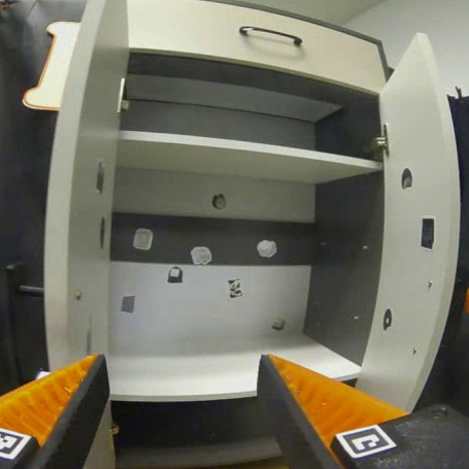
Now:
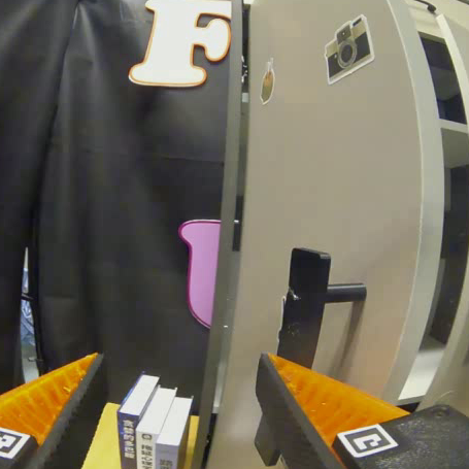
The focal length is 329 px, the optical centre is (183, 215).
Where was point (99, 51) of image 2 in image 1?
[0, 72]
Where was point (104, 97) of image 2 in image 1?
[1, 117]
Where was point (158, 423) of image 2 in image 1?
hidden
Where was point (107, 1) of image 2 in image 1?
[14, 22]
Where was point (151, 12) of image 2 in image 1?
[50, 37]
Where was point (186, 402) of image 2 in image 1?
hidden
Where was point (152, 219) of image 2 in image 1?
[39, 231]
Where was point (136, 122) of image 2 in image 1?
[28, 141]
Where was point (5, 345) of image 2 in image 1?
out of view
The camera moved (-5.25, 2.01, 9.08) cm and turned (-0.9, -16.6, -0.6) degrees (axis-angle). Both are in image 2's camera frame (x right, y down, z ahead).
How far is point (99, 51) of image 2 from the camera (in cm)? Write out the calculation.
Match in image 1: (0, 72)
Lens distortion: too large to triangulate
Depth ≈ 70.8 cm
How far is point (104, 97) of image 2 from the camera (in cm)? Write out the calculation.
Match in image 1: (1, 117)
Lens distortion: too large to triangulate
Depth ≈ 70.7 cm
